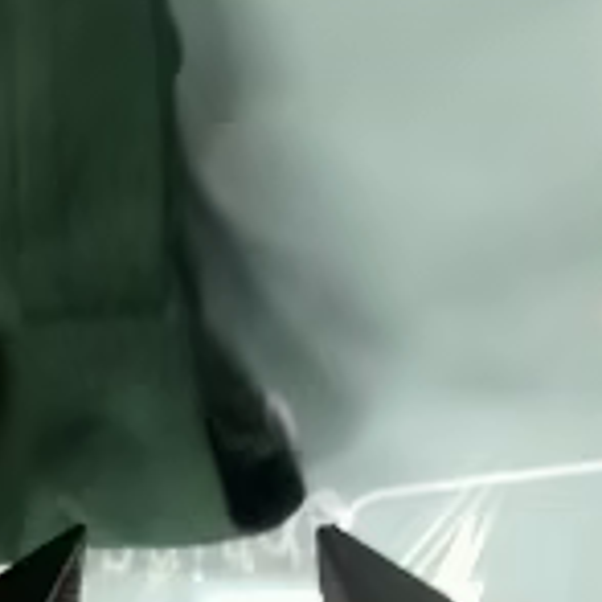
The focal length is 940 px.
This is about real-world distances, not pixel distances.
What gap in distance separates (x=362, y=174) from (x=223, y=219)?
0.118ft

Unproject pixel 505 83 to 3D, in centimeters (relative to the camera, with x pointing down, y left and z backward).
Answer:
(-3.7, -3.4, -16.8)

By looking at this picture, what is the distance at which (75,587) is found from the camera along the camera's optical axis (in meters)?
0.176

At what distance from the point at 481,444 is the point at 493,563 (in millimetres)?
29

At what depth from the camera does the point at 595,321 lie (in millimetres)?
175

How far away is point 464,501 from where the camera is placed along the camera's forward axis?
0.670ft

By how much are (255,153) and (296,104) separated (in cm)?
1.4

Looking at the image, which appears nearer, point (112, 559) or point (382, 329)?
point (382, 329)

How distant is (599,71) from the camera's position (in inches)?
6.29

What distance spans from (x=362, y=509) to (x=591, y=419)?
6.1 centimetres

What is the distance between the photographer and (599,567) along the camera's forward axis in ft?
0.634

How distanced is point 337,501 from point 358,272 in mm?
59

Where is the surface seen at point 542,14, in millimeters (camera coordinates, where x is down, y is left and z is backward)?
(-46, -38, -161)

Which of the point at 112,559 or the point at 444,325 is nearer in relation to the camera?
the point at 444,325

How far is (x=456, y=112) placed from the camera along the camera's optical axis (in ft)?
0.571

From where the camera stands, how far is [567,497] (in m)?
0.191

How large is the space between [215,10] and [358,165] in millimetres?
41

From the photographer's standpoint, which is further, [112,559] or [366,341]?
[112,559]

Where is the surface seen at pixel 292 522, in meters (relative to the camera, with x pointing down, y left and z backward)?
(0.055, 0.002, -0.231)

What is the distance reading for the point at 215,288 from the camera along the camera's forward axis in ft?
0.699

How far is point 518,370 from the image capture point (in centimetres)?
18.7
